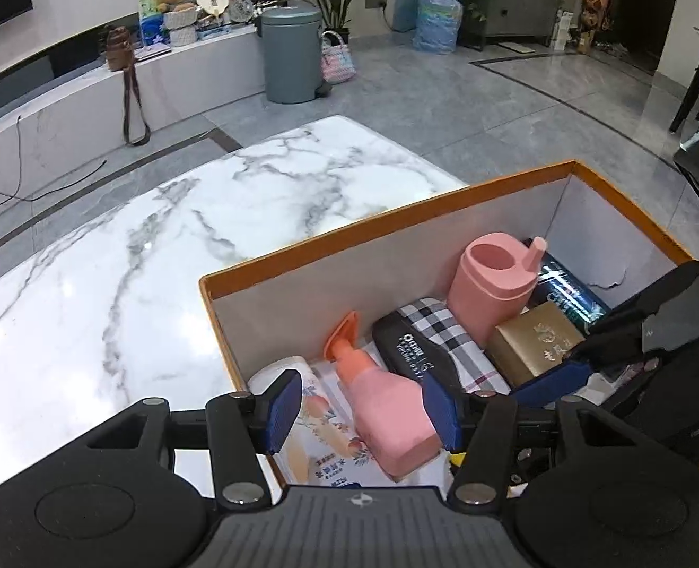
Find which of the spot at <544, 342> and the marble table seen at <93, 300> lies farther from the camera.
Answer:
the marble table seen at <93, 300>
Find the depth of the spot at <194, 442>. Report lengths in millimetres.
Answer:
~88 mm
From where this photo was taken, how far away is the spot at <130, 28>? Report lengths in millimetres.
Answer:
~1224 mm
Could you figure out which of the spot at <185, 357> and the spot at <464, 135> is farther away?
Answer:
the spot at <464, 135>
